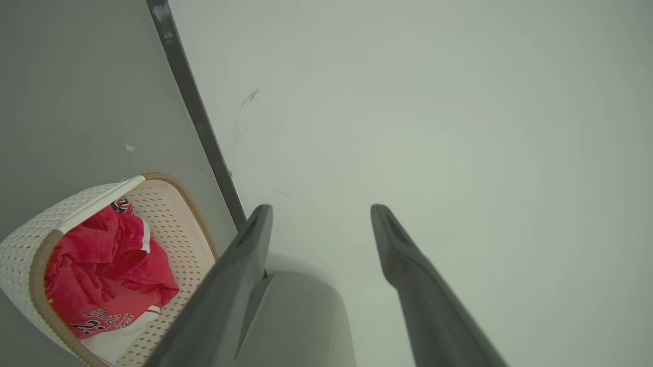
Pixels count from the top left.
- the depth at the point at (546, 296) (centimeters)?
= 67.1
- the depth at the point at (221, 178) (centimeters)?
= 68.0
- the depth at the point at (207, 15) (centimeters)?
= 48.1
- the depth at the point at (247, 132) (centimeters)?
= 60.1
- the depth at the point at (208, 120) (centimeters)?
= 60.1
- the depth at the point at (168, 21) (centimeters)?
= 49.6
